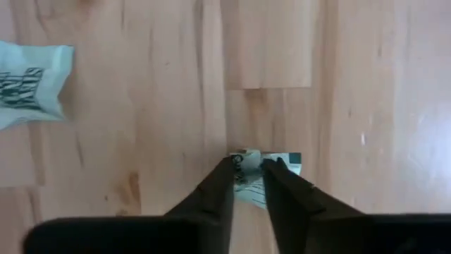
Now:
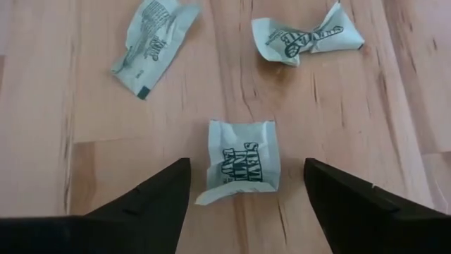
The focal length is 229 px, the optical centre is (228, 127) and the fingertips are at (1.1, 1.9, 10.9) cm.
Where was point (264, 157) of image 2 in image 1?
[45, 85]
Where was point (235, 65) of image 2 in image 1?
out of view
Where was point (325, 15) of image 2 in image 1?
out of view
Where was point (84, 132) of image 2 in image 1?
out of view
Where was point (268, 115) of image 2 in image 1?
[67, 38]
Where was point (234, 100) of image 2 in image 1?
[26, 18]
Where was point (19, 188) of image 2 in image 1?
out of view
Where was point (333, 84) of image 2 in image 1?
[144, 7]
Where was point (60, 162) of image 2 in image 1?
out of view
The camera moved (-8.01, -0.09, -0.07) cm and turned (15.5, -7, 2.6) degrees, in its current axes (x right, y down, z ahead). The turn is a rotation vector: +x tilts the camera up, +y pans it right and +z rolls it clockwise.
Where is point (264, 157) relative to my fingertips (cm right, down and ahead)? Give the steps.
In image 1: (45, 85)
Lens distortion: small
Corrected for the turn = (45, 85) rotated by (-15.5, 7, -2.6) degrees = (88, 155)
Parallax in x = 88 - 264 = -176 px
Pixels from centre = 88 - 228 = -140 px
Depth = (focal length · move right - pixels from centre · move ahead) / parallax = (229 · (-8.01) - (-140) · (-0.07)) / (-176) = (-1834.29 - 9.8) / (-176) = -1844.09 / (-176) = 10.5 cm
Right of the camera = (x - centre x) · depth / focal length = (264 - 228) · 10.5 / 229 = 1.7 cm
Down from the camera = (y - centre y) · depth / focal length = (157 - 127) · 10.5 / 229 = 1.4 cm
Offset = (right, down, depth) - fingertips = (1.7, 1.4, 10.5) - (1.1, 1.9, 10.9) = (0.6, -0.5, -0.4) cm
Between the fingers? yes
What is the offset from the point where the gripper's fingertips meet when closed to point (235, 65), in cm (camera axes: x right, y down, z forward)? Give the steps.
In image 1: out of view, so can't triangulate
Depth ≈ 12.4 cm
Right of the camera = (x - centre x) · depth / focal length = (235 - 228) · 12.4 / 229 = 0.4 cm
Down from the camera = (y - centre y) · depth / focal length = (65 - 127) · 12.4 / 229 = -3.4 cm
Offset = (right, down, depth) - fingertips = (0.4, -3.4, 12.4) - (1.1, 1.9, 10.9) = (-0.7, -5.3, 1.5) cm
Between the fingers? no
